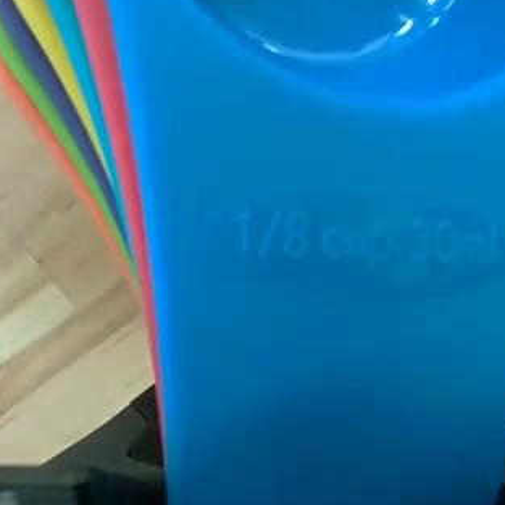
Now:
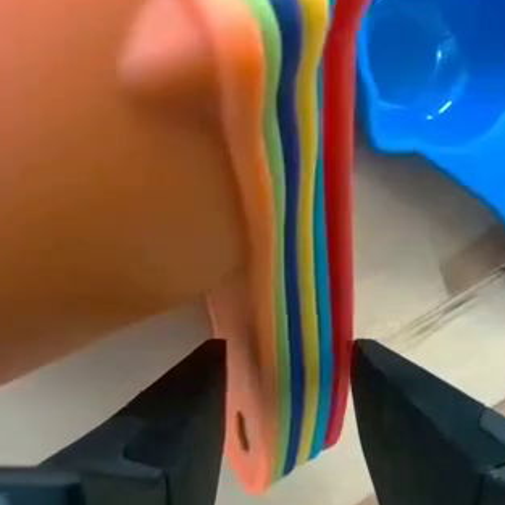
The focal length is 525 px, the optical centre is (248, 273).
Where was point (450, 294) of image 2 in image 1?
out of view
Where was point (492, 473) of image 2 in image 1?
on the gripper
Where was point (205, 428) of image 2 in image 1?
on the gripper
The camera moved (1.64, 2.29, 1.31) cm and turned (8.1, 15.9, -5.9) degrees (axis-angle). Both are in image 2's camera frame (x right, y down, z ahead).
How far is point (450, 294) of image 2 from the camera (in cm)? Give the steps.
Match in image 1: out of view, so can't triangulate
Depth ≈ 16.3 cm
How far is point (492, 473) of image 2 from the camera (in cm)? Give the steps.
Match in image 1: it moves with the camera, so can't triangulate
Depth ≈ 5.8 cm
